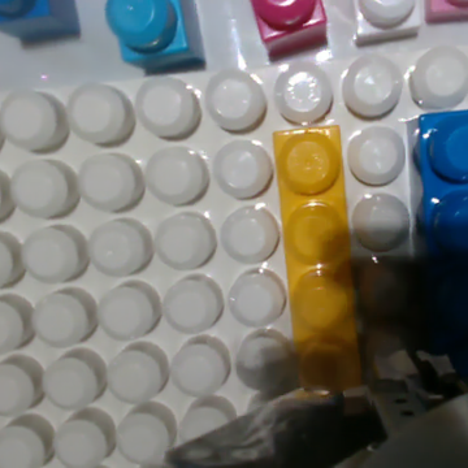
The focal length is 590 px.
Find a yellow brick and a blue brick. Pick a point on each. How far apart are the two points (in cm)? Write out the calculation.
Yellow brick: at (308, 147), depth ≈ 26.1 cm
Blue brick: at (152, 25), depth ≈ 25.0 cm
Offset across the image ≈ 8.2 cm
Depth offset = 26.1 − 25.0 = 1.1 cm
Distance = √(offset across the image² + depth offset²) = √(8.2² + 1.1²) = 8.3 cm
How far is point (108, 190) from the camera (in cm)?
27.6
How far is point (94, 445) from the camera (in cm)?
29.7
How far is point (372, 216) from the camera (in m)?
0.278
